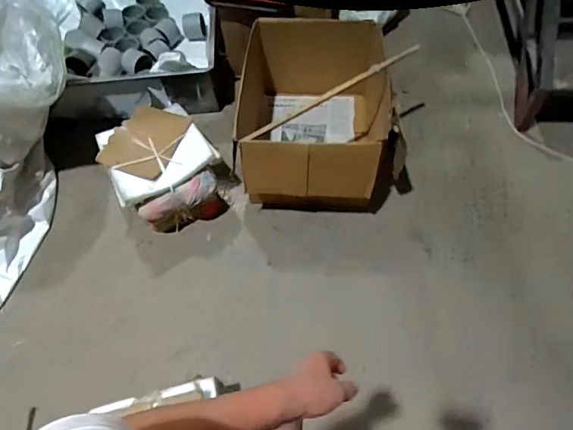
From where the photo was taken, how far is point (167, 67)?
1.607 m

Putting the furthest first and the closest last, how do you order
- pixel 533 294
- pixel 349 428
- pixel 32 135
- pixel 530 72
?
pixel 530 72 > pixel 32 135 > pixel 533 294 > pixel 349 428

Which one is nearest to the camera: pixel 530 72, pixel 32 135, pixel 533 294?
pixel 533 294

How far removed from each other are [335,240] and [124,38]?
4.285ft

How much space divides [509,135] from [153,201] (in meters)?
1.427

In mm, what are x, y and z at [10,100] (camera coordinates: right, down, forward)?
(-859, -357, 1352)

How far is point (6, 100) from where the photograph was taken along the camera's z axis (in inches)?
53.00

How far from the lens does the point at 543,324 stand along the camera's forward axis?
51.05 inches

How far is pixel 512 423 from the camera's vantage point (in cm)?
120.3

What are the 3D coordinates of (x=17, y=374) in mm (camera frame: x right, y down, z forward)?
(-784, 465, 1268)

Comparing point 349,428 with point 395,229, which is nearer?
point 349,428

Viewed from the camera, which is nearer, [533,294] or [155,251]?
[533,294]

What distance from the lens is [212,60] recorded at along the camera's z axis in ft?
5.611

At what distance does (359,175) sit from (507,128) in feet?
2.746

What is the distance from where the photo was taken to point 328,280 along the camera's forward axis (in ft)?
4.639

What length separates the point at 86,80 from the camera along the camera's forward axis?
165.9 cm

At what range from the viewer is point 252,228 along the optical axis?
154.1 centimetres

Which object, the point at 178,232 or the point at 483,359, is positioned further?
the point at 178,232

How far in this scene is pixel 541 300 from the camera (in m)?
1.328

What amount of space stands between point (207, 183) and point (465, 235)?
2.937 ft

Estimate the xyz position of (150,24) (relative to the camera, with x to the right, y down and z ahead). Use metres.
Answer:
(-0.620, -0.869, 1.981)

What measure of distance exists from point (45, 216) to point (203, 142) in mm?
672

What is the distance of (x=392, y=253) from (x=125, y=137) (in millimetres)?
993
